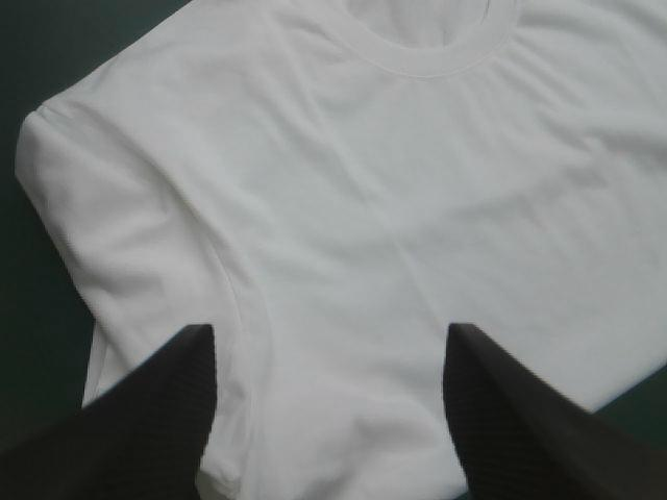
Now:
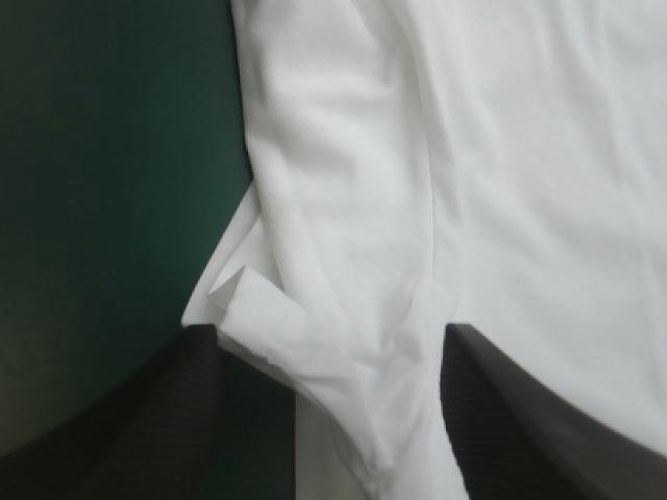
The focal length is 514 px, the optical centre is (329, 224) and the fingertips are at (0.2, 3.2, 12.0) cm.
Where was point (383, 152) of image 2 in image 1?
[180, 260]
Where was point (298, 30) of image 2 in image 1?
[81, 206]
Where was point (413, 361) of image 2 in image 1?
[241, 398]
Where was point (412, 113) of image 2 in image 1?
[191, 222]
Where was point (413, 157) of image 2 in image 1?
[204, 253]
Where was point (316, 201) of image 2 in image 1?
[142, 316]
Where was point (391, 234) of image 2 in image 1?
[205, 315]
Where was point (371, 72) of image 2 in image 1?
[151, 208]
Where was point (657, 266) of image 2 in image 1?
[410, 249]
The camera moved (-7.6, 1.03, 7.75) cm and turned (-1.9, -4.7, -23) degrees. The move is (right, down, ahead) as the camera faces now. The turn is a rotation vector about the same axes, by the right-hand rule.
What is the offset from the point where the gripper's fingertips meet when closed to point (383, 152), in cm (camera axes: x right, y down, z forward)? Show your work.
In image 1: (180, 260)
Lens distortion: small
With the camera's turn undone = (180, 260) rotated by (1.9, 4.7, 23) degrees = (225, 191)
Shift in x = 225 − 383 = -158 px
Pixels from centre = 225 − 329 = -104 px
Depth = (focal length × move right − pixels from centre × move ahead) ÷ shift = (514 × (-7.6) − (-104) × 7.75) ÷ (-158) = (-3906.4 − (-806)) ÷ (-158) = -3100.4 ÷ (-158) = 19.6 cm
Right of the camera = (x − centre x) × depth ÷ focal length = (383 − 329) × 19.6 ÷ 514 = 2.1 cm
Down from the camera = (y − centre y) × depth ÷ focal length = (152 − 224) × 19.6 ÷ 514 = -2.7 cm
Offset = (right, down, depth) − fingertips = (2.1, -2.7, 19.6) − (0.2, 3.2, 12.0) = (1.9, -5.9, 7.6) cm
Between the fingers? no
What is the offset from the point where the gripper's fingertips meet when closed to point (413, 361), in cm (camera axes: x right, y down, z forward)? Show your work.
In image 1: (241, 398)
Lens distortion: small
With the camera's turn undone = (241, 398) rotated by (1.9, 4.7, 23) degrees = (228, 339)
Shift in x = 228 − 413 = -185 px
Pixels from centre = 228 − 329 = -101 px
Depth = (focal length × move right − pixels from centre × move ahead) ÷ shift = (514 × (-7.6) − (-101) × 7.75) ÷ (-185) = (-3906.4 − (-782.75)) ÷ (-185) = -3123.65 ÷ (-185) = 16.9 cm
Right of the camera = (x − centre x) × depth ÷ focal length = (413 − 329) × 16.9 ÷ 514 = 2.8 cm
Down from the camera = (y − centre y) × depth ÷ focal length = (361 − 224) × 16.9 ÷ 514 = 4.5 cm
Offset = (right, down, depth) − fingertips = (2.8, 4.5, 16.9) − (0.2, 3.2, 12.0) = (2.6, 1.3, 4.9) cm
Between the fingers? no
